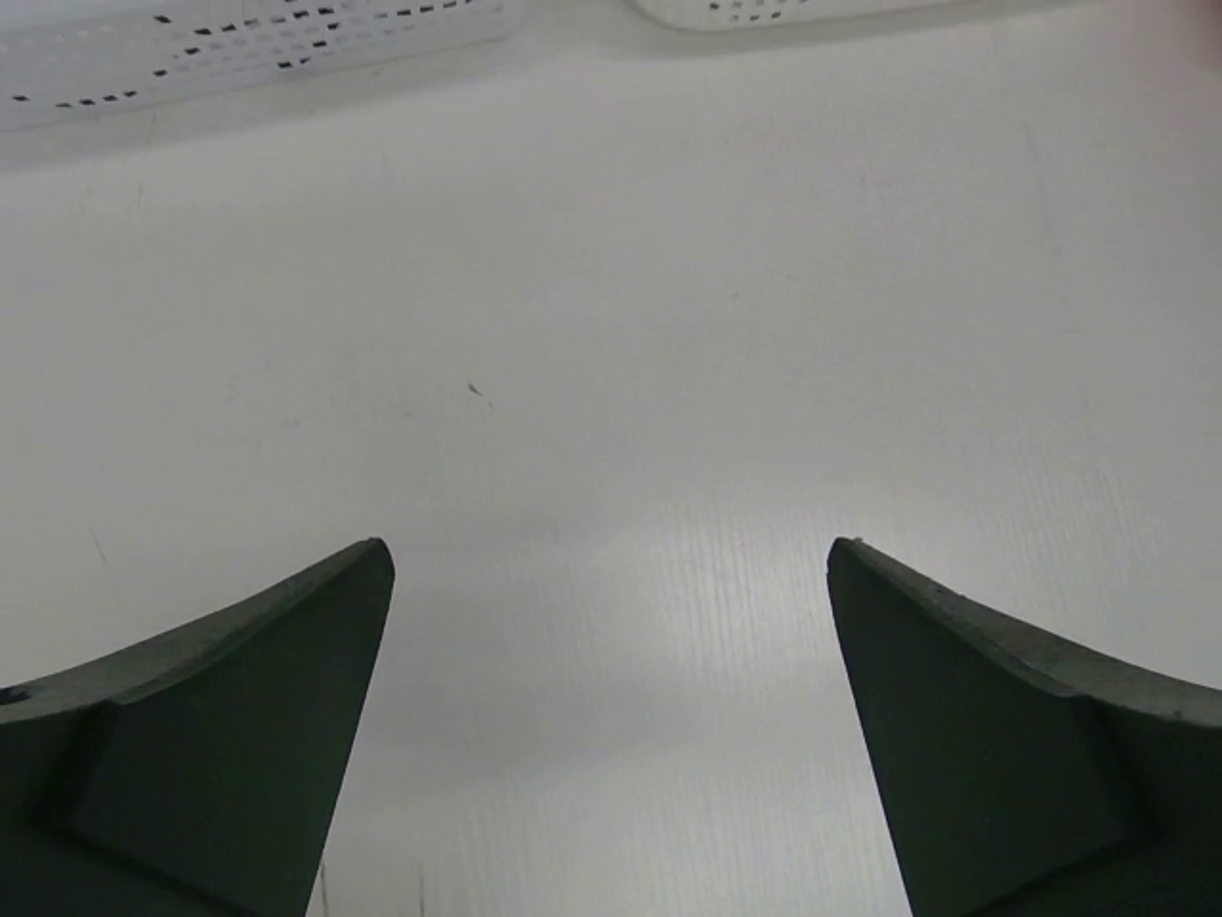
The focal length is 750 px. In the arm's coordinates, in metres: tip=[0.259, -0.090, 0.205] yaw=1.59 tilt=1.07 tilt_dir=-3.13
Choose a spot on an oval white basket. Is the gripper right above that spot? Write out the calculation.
Oval white basket: at (79, 58)
Spot straight below the gripper: (607, 588)
Error right in the image ≈ -0.218 m
Error up in the image ≈ 0.212 m
Image right, in the arm's axes = (cos(yaw), sin(yaw)) = (cos(1.59), sin(1.59)) = (-0.019, 1.000)
Image up, in the arm's axes = (-sin(yaw), cos(yaw)) = (-1.000, -0.019)
Move = error right * image right + error up * image up = -0.218 * (-0.019, 1.000) + 0.212 * (-1.000, -0.019) = (-0.208, -0.222) m
Target = tip + move = (0.259, -0.090) + (-0.208, -0.222) = (0.051, -0.312) m
Distance to move = sqrt((-0.208)^2 + (-0.222)^2) = 0.304 m
Lined up (within 0.02 m)? 0.304 >= 0.02, so no
